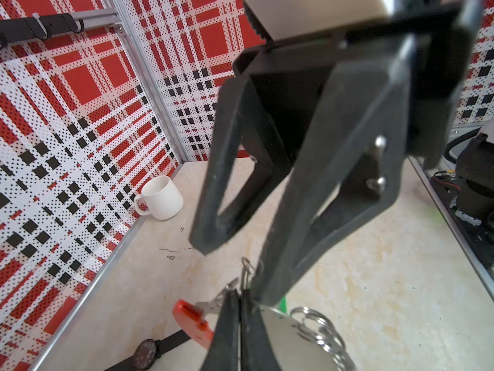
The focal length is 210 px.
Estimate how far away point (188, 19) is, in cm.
57.1
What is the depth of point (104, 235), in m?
0.574
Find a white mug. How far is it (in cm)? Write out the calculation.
Position in the image: (160, 194)
Opposite edges: (146, 183), (168, 218)
Size in the image = √((168 - 146)² + (218 - 183)²) = 41 px
True size ≈ 11.2 cm
Distance from the camera = focal length · true size / size in the image = 210 · 11.2 / 41 = 57.4 cm
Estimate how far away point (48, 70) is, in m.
0.444
